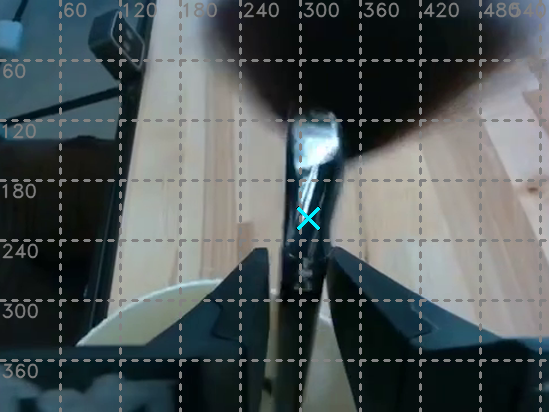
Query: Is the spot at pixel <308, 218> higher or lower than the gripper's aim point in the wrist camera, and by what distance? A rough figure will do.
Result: 19 mm up
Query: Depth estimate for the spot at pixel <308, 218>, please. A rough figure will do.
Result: roughly 95 mm
